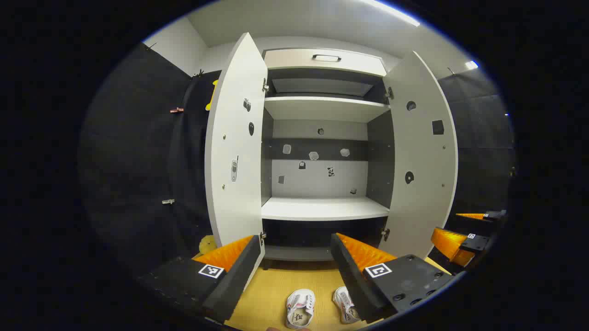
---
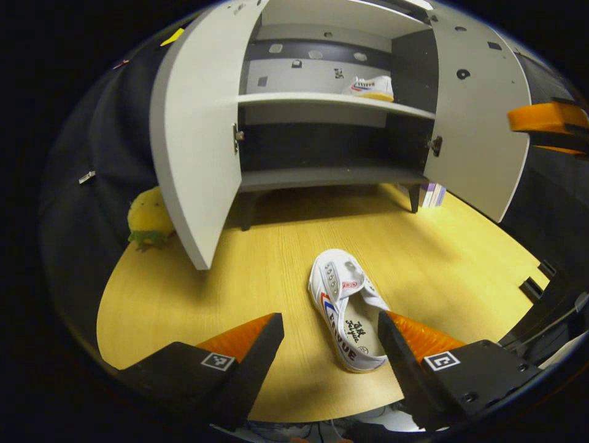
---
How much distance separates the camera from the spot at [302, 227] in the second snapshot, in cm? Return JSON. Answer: {"value_cm": 44.1}
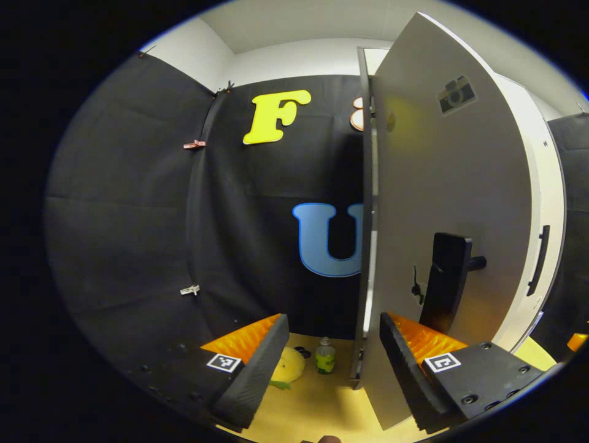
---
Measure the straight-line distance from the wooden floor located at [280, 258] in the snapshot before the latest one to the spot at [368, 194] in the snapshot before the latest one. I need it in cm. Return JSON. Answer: {"value_cm": 37.2}
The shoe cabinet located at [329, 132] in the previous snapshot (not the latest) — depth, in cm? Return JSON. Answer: {"value_cm": 56.0}
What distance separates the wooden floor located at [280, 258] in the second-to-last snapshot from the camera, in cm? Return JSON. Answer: {"value_cm": 36.0}
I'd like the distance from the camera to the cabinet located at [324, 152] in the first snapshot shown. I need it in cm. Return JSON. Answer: {"value_cm": 68.2}
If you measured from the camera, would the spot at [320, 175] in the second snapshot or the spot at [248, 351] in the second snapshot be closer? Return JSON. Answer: {"value": "spot at [248, 351] in the second snapshot"}
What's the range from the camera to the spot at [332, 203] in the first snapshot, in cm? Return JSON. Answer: {"value_cm": 56.5}
